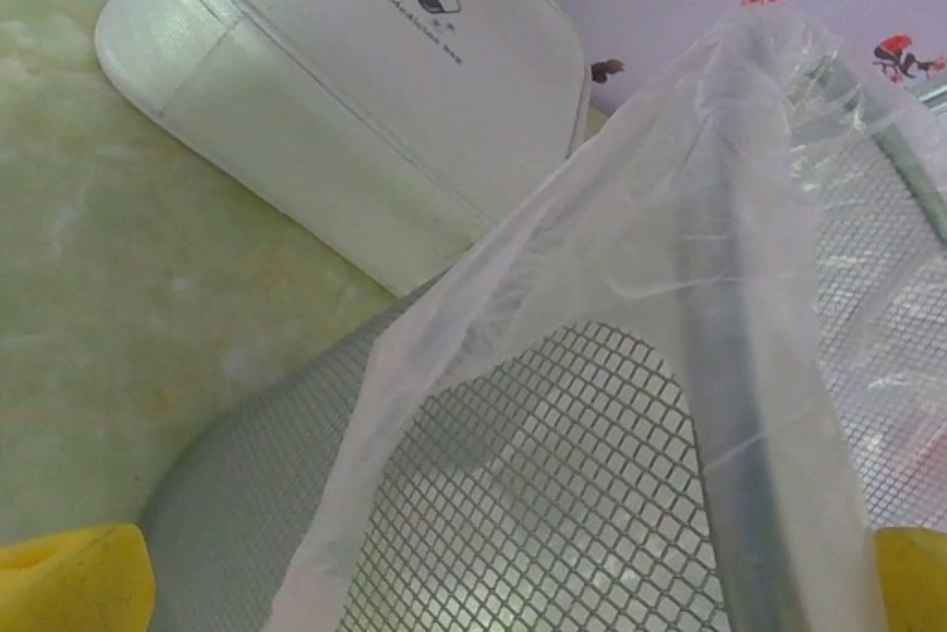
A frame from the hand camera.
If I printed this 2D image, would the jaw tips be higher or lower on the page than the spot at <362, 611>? higher
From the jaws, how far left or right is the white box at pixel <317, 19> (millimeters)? 90 millimeters to the left
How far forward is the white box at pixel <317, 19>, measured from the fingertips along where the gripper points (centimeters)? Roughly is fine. about 29 centimeters
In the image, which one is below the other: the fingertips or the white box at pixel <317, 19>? the fingertips
